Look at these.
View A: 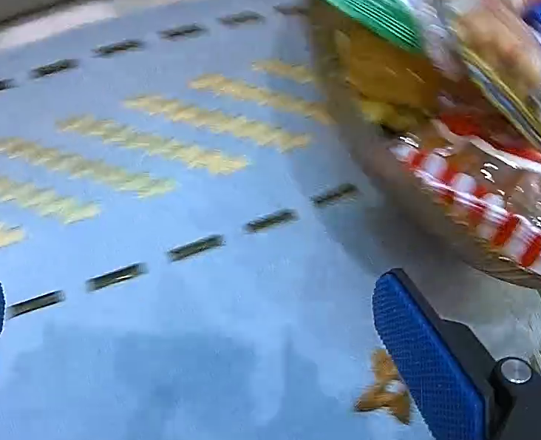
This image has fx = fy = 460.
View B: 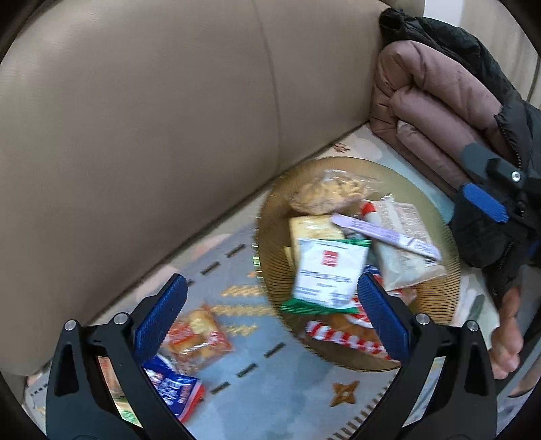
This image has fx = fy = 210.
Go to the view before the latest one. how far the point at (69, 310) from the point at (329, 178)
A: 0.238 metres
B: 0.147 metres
B: 0.147 metres
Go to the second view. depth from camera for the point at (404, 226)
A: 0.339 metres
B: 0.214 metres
B: 0.214 metres
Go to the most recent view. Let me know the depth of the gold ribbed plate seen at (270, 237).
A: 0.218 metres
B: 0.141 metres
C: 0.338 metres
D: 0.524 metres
A: 0.218 metres
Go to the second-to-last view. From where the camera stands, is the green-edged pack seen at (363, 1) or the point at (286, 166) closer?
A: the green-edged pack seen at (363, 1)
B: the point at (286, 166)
A: the green-edged pack seen at (363, 1)
